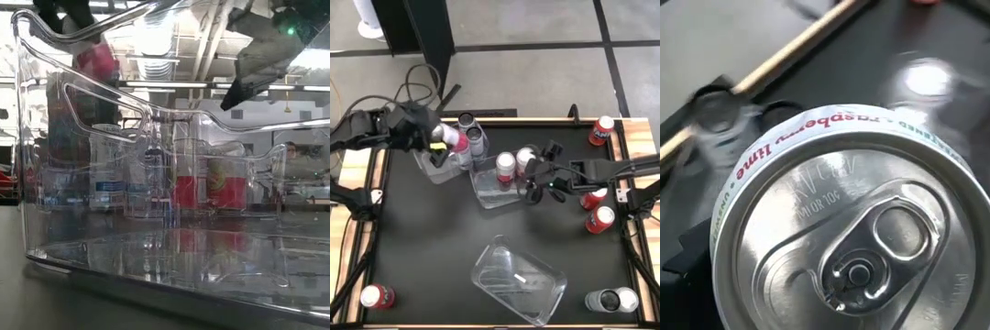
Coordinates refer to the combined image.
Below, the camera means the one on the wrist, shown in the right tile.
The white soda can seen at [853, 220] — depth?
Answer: 2.3 in.
